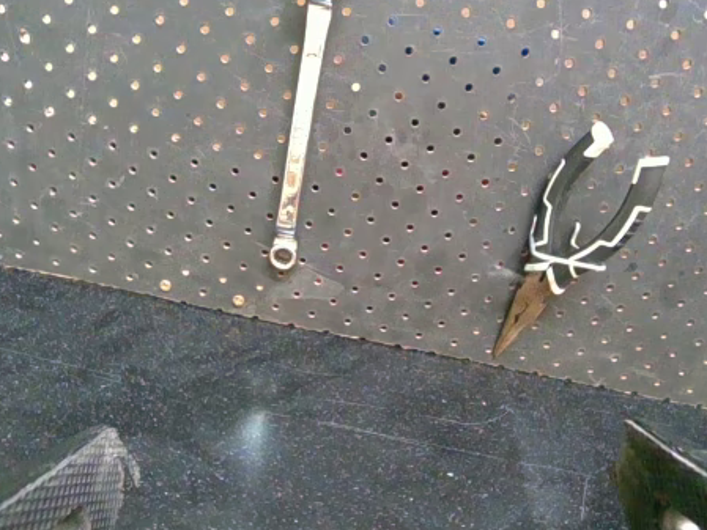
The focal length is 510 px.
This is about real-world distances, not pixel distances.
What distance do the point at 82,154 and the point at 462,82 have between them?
24.2cm

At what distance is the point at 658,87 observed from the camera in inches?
11.50

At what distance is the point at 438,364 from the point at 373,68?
0.21 metres

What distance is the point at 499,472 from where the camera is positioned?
295mm

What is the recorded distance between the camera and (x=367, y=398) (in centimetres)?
32.4

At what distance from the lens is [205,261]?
355 millimetres

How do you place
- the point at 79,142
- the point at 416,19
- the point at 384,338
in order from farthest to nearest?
1. the point at 384,338
2. the point at 79,142
3. the point at 416,19

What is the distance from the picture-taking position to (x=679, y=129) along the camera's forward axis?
301 mm

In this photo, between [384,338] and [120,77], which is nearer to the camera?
[120,77]

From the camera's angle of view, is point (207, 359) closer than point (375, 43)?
No

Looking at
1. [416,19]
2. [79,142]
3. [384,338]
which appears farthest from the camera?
[384,338]

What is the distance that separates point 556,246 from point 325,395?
177mm

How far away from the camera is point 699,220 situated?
323 mm

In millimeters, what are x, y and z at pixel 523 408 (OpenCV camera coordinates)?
(116, 98, 347)

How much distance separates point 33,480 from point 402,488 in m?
0.23

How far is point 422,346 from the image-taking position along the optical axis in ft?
1.23

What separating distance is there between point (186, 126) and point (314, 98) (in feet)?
0.27

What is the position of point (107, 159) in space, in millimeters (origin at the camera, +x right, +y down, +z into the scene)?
(-158, -68, 329)

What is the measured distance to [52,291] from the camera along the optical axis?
352mm

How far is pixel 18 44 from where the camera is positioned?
30.2 cm

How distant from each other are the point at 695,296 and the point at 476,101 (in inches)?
8.05

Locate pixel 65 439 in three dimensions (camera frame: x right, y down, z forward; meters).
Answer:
(-0.147, 0.089, 0.258)
